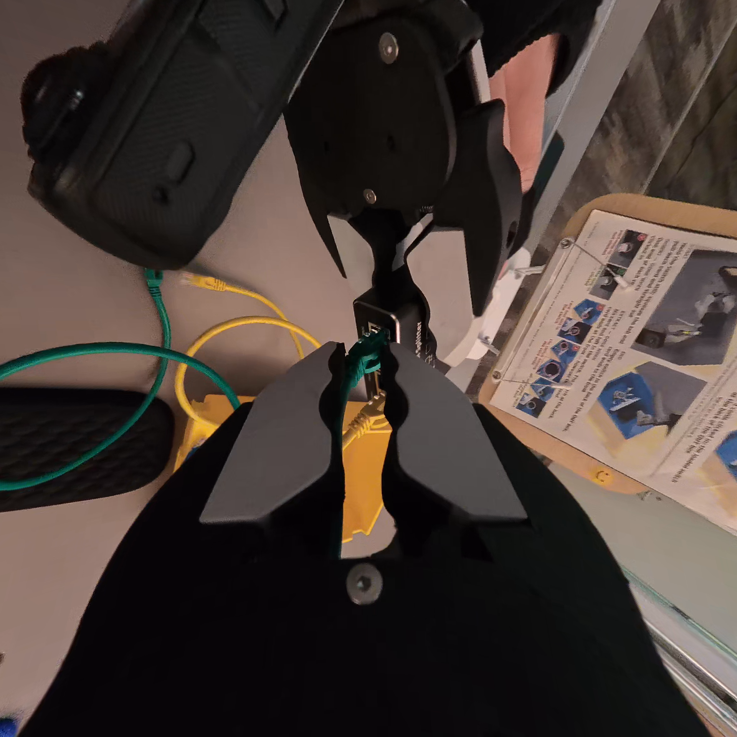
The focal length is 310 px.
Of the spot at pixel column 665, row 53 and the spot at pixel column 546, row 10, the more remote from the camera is the spot at pixel column 665, row 53.
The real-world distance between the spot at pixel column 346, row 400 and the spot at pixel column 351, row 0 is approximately 11.6 centimetres.
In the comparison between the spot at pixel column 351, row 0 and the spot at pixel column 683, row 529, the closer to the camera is the spot at pixel column 351, row 0.
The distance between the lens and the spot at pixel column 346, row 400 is 12.9 centimetres.
